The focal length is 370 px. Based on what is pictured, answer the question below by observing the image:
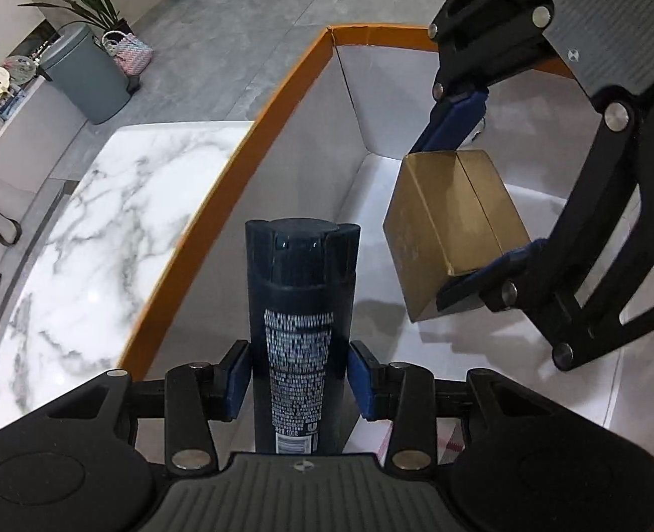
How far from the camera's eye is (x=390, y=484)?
0.055 meters

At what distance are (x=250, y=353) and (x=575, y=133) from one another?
20.6 centimetres

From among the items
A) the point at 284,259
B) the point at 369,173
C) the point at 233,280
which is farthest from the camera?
the point at 369,173

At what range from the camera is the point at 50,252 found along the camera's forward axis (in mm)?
345

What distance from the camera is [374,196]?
0.850ft

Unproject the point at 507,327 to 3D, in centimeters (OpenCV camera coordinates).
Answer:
(10.5, 3.6, 19.9)

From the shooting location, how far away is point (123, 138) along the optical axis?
1.310 feet

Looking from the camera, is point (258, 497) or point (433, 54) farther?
point (433, 54)

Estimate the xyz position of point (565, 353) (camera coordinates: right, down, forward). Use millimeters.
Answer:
(68, 25, 89)

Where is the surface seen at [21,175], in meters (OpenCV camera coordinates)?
(-1.232, -0.366, 1.112)

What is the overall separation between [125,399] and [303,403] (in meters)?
0.067

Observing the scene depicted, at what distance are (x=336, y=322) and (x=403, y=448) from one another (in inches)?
2.51

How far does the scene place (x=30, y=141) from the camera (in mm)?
1110

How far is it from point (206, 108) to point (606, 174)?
1.211 m

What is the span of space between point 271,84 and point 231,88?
15.1 centimetres

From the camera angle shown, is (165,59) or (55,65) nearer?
(55,65)

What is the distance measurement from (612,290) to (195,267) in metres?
0.142

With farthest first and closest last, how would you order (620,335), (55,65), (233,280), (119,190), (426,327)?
1. (55,65)
2. (119,190)
3. (426,327)
4. (233,280)
5. (620,335)

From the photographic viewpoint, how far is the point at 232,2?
4.925ft

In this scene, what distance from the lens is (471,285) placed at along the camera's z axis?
126 millimetres

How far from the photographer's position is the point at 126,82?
1.275 meters

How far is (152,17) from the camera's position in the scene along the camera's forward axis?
169.8cm

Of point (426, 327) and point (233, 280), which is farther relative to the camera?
point (426, 327)
